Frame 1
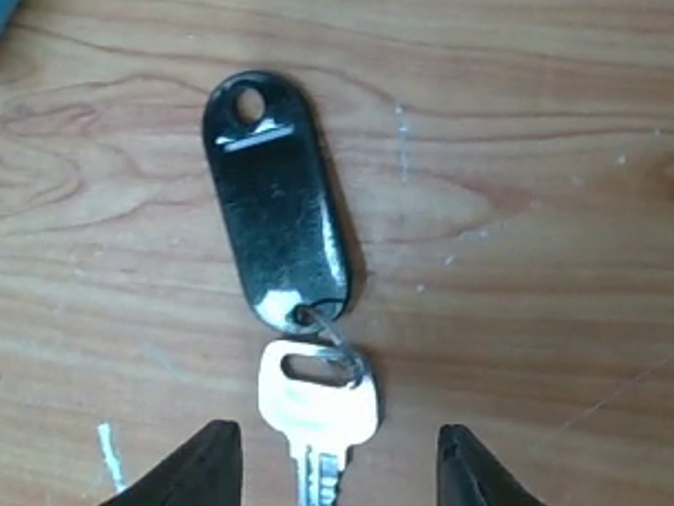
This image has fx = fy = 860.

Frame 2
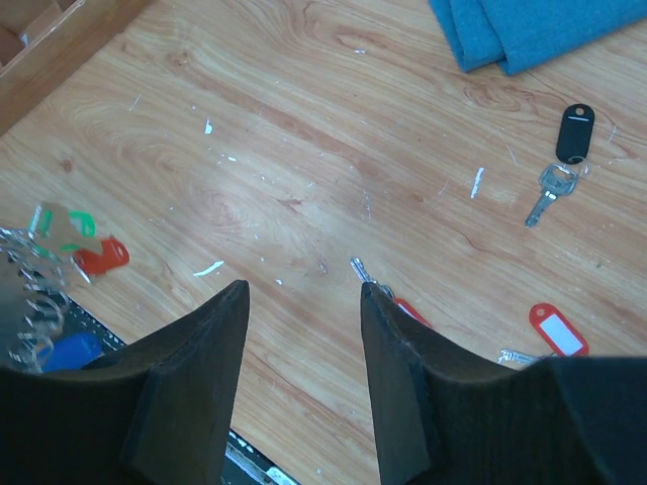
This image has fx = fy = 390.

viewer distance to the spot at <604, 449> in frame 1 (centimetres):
14.9
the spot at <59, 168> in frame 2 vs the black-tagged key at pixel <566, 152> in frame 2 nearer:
black-tagged key at pixel <566, 152> in frame 2
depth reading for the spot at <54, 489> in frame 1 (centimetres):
20.4
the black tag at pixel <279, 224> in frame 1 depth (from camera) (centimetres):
15.9
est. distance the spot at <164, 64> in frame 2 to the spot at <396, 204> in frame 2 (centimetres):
28.0
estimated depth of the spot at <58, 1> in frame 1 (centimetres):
17.1
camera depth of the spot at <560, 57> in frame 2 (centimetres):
30.8
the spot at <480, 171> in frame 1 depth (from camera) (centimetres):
14.7
